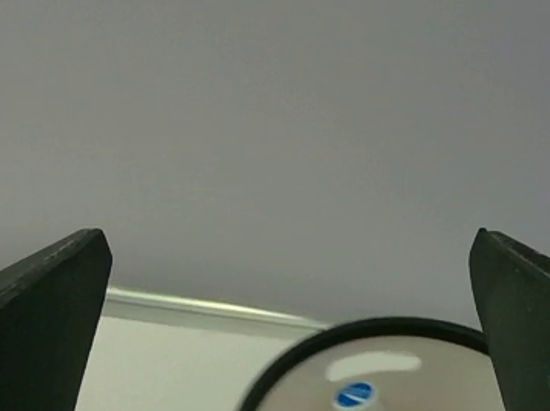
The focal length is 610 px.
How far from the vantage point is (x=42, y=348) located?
115mm

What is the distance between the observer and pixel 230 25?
561 millimetres

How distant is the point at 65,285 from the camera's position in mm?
126

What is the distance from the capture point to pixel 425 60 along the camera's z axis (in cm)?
53.5

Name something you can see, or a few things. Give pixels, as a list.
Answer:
- blue-capped clear bottle (356, 402)

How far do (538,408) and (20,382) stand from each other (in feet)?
0.299

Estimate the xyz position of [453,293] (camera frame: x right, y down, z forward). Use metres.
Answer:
(0.196, 0.096, 0.672)

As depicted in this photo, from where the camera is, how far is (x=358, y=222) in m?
0.650

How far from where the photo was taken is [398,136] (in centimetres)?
58.4

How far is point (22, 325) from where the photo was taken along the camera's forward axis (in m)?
0.107

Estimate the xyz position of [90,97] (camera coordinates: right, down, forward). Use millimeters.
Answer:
(-198, -116, 645)

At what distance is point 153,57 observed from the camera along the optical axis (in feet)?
1.970

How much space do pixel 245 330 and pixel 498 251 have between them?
24.26 inches

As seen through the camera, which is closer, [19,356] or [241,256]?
[19,356]

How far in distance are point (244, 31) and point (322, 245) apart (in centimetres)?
25.2

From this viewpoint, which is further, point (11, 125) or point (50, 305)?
point (11, 125)

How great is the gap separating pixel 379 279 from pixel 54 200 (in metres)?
0.399

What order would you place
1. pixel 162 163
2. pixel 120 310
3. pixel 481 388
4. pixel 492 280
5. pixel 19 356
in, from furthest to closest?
pixel 120 310, pixel 162 163, pixel 481 388, pixel 492 280, pixel 19 356
